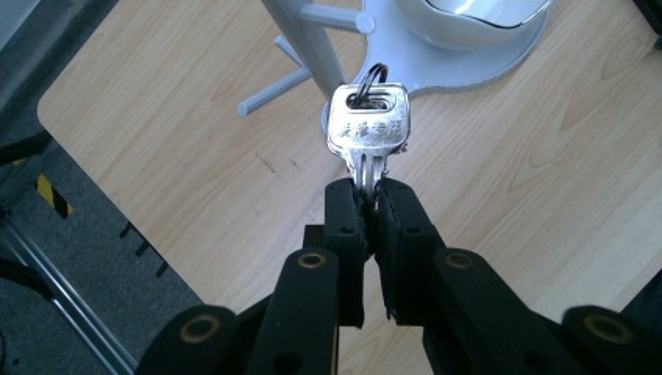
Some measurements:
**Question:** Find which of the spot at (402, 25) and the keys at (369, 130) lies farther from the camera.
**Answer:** spot at (402, 25)

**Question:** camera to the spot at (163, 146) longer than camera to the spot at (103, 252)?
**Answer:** No.

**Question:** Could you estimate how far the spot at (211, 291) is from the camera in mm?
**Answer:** 344

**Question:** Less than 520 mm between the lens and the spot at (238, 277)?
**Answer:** Yes.

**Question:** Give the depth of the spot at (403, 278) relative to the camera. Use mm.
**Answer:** 77

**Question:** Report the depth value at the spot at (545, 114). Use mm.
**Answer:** 302

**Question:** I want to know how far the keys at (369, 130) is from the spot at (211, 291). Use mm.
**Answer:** 304

